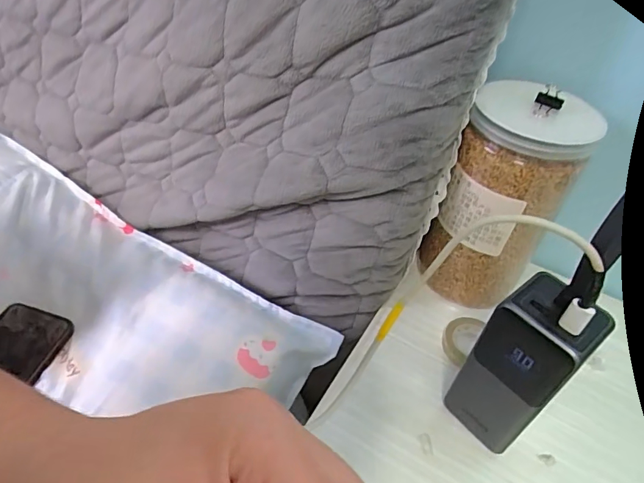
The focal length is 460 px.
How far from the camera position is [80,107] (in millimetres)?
489

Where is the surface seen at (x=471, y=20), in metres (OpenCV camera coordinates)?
(0.097, -0.144, 0.302)

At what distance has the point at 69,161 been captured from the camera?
551mm

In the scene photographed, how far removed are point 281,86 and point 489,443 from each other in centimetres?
31.5

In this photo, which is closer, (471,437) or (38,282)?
(471,437)

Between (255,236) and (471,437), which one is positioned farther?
(255,236)

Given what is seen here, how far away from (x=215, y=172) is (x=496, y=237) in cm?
25.5

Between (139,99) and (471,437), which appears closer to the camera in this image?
(471,437)

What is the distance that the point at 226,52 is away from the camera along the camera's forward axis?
372 millimetres

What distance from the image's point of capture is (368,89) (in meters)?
0.341

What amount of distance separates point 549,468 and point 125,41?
1.650ft

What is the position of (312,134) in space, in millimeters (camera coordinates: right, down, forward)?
(-7, -85, 367)

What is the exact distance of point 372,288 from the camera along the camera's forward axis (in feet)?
1.357

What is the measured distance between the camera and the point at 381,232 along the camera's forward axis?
0.388 m

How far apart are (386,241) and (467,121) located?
4.51 inches

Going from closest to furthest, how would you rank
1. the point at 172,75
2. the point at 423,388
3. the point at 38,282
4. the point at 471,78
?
the point at 471,78, the point at 423,388, the point at 172,75, the point at 38,282

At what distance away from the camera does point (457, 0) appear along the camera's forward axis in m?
0.300

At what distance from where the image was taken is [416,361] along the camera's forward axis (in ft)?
1.273

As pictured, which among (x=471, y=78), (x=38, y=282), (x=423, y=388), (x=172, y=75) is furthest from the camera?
(x=38, y=282)

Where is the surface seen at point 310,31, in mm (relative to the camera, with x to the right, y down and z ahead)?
(-8, -152, 334)

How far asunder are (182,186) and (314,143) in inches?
6.63

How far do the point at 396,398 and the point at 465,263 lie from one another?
13.3 centimetres

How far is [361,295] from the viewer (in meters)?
0.421
